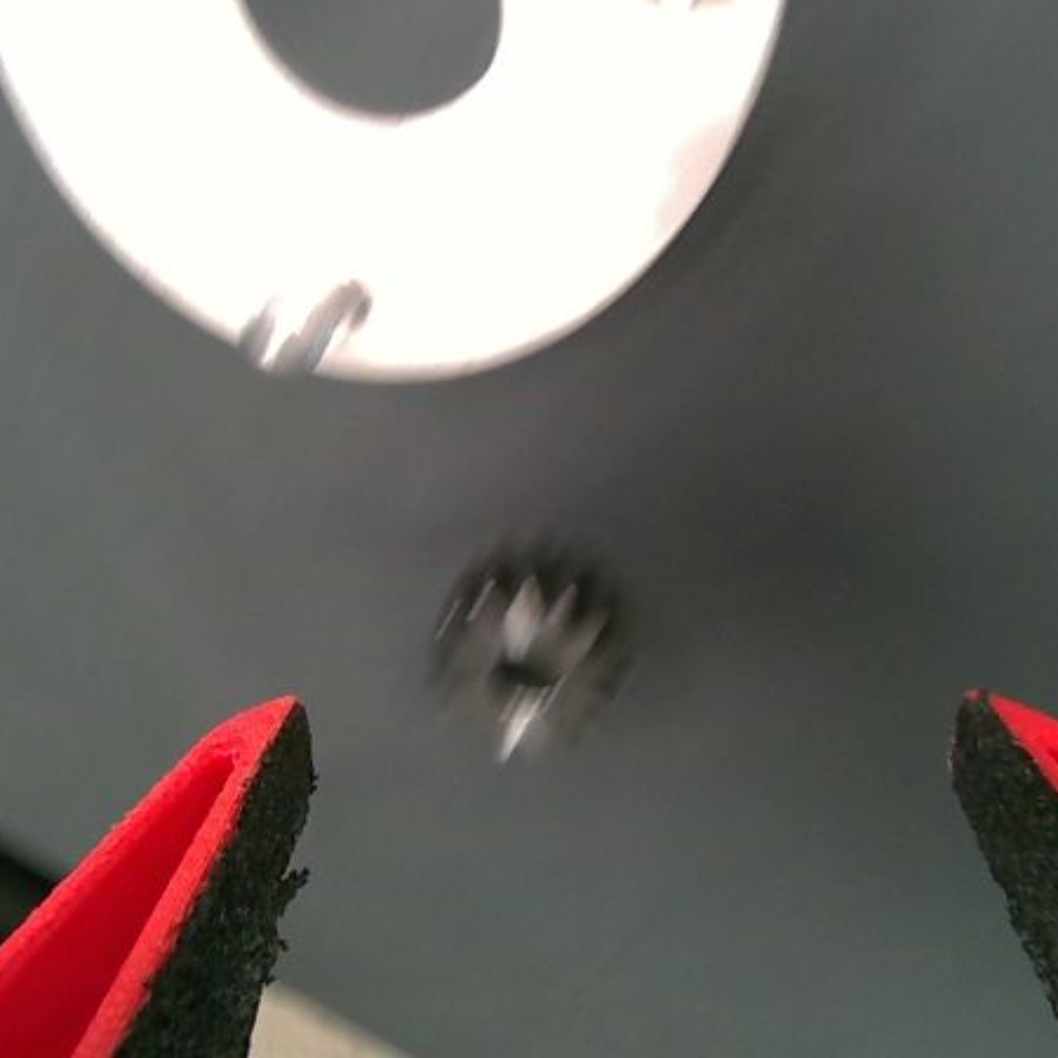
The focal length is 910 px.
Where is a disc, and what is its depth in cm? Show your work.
Location: (104, 121)
Endpoints: (41, 155), (725, 155)
Size in pixels = 725 - 41 = 684 px
True size ≈ 13.0 cm
Depth = focal length * true size / size in pixels = 910 * 13.0 / 684 = 17.3 cm
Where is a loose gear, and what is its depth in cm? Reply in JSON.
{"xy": [530, 638], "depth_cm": 18.8}
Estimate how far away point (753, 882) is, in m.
0.250
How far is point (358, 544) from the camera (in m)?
0.210
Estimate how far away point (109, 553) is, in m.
0.218
